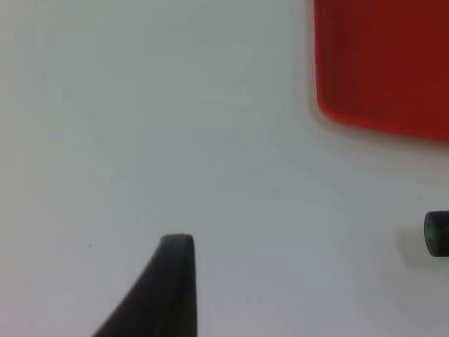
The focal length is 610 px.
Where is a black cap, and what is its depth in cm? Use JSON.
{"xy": [443, 226], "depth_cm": 39.7}
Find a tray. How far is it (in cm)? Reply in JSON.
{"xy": [421, 36], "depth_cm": 55.3}
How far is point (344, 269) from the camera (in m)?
0.419
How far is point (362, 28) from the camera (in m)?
0.563
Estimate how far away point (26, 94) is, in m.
0.533
